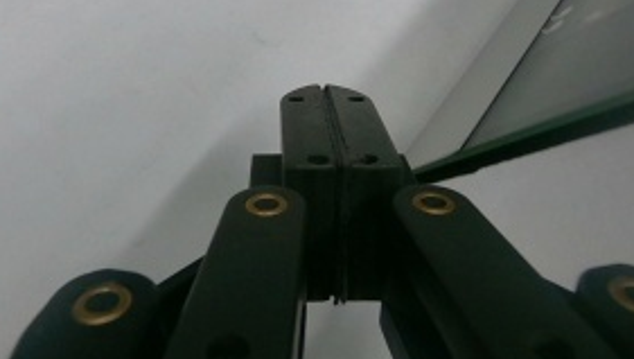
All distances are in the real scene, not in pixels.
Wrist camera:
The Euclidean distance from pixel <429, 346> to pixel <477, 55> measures 10 centimetres.
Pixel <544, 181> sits 14 centimetres from the camera.
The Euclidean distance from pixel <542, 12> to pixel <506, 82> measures 4 centimetres.
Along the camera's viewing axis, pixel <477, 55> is 15 centimetres out.
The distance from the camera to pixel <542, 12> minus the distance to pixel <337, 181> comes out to 8 centimetres.
